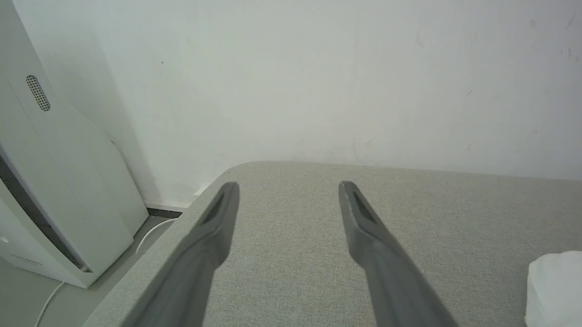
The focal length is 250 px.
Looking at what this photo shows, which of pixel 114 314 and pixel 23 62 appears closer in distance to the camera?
pixel 114 314

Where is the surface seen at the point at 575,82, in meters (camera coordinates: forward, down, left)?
(0.446, -0.159, -0.560)

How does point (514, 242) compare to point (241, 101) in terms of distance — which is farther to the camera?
point (241, 101)

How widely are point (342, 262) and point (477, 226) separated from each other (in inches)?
7.17

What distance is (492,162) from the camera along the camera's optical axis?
0.570 m

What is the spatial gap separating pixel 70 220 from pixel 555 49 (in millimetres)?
1189

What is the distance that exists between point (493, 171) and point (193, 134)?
2.670 ft

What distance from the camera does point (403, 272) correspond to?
5.9 cm

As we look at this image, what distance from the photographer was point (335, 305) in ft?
0.854

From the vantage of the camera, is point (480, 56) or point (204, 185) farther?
point (204, 185)

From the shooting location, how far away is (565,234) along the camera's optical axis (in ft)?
0.940

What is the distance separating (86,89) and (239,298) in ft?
2.876

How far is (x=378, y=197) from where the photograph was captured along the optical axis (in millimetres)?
388

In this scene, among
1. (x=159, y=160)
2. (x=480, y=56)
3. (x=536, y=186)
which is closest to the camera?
(x=536, y=186)

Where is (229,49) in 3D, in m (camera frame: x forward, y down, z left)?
(0.605, -0.279, 0.152)

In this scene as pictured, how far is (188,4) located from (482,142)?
2.466ft

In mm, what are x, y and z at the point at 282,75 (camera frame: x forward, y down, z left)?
(604, -213, 22)

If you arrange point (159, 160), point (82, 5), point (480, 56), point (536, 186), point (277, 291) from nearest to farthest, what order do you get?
point (277, 291), point (536, 186), point (480, 56), point (82, 5), point (159, 160)

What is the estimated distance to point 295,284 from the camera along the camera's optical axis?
0.286 meters

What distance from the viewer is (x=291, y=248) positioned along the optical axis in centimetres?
33.1

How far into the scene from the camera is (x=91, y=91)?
31.33 inches

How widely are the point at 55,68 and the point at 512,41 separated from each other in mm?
1229

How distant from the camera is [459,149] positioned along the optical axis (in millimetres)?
576
